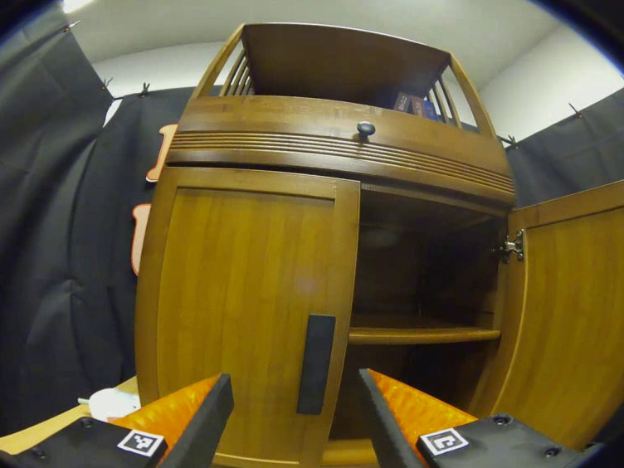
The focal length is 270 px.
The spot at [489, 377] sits 0.319 m from the camera.
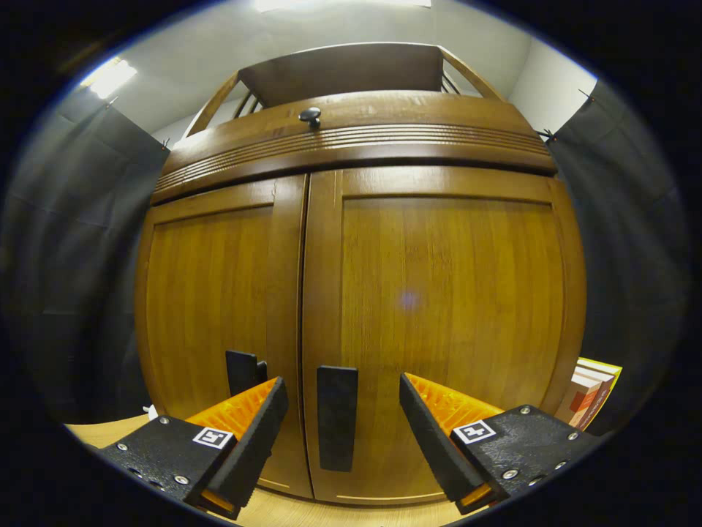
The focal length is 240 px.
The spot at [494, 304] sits 0.179 m from the camera.
